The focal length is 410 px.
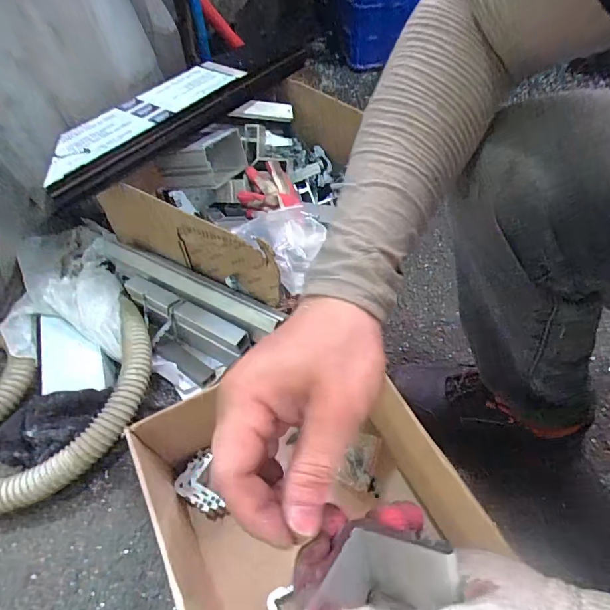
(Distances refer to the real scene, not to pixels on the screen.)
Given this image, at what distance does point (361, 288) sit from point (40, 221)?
2.833 feet

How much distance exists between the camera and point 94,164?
2.004ft

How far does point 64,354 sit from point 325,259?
661mm

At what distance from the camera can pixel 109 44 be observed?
76.4 centimetres

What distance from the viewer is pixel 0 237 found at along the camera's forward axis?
820mm

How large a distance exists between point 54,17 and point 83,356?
22.05 inches

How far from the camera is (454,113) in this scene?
26.2cm

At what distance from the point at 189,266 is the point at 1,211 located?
0.406 m

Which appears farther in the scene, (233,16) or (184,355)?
(233,16)

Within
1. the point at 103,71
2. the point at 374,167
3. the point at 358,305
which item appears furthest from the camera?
the point at 103,71

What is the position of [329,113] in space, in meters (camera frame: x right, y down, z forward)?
(0.056, -0.445, 0.965)

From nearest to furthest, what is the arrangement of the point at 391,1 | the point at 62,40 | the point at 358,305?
1. the point at 358,305
2. the point at 62,40
3. the point at 391,1

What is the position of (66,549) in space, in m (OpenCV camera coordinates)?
(-0.329, 0.336, 0.570)

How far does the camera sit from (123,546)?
0.568 metres

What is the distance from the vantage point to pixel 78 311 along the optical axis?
0.703 metres

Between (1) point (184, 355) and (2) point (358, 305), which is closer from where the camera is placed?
(2) point (358, 305)

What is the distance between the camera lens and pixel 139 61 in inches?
32.20

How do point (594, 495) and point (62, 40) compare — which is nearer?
point (594, 495)

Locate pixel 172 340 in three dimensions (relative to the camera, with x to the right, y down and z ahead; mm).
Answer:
(-238, 64, 743)

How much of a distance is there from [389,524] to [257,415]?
3.99 inches

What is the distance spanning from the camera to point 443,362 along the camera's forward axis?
713 mm

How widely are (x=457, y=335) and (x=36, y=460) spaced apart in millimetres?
715

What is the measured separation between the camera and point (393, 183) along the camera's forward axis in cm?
25.2
